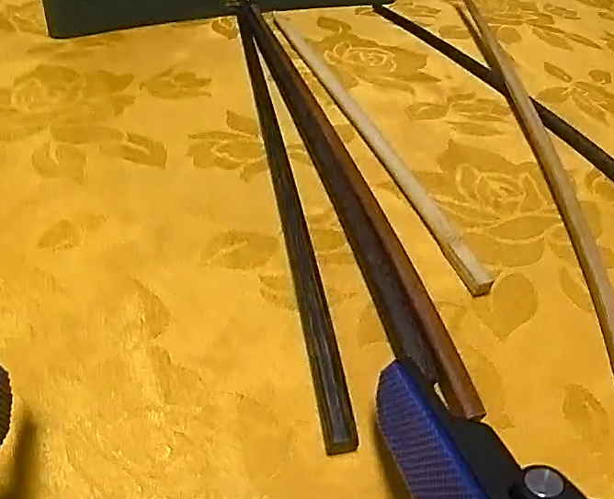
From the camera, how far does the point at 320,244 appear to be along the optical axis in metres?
0.175

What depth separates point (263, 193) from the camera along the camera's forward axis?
0.191m

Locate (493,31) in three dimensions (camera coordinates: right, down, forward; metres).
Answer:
(0.117, -0.127, 0.311)

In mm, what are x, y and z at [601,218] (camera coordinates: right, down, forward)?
(115, -10, 199)

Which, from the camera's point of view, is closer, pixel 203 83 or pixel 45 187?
pixel 45 187

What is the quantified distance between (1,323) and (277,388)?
79 mm

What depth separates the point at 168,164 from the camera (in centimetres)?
19.7

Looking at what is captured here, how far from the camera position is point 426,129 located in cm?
22.7

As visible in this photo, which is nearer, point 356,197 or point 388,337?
point 388,337

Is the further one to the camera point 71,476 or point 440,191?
point 440,191

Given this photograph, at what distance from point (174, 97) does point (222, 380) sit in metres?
0.138

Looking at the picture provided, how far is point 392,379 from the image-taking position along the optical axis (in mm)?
118

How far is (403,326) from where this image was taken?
0.149 m

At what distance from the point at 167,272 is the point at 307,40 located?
0.167 m

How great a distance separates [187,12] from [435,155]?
0.164m

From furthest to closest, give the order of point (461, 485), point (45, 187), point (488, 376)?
point (45, 187), point (488, 376), point (461, 485)

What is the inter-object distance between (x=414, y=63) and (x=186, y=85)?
113 millimetres

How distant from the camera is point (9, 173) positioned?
18.8cm

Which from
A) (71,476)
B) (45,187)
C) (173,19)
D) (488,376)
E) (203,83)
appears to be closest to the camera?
(71,476)

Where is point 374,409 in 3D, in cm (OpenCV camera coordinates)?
(1.8, 4.0, 13.8)

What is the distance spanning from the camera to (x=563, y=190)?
19.7 cm

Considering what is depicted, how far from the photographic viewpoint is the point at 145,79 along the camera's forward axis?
24.0 centimetres

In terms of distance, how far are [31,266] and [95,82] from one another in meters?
0.114
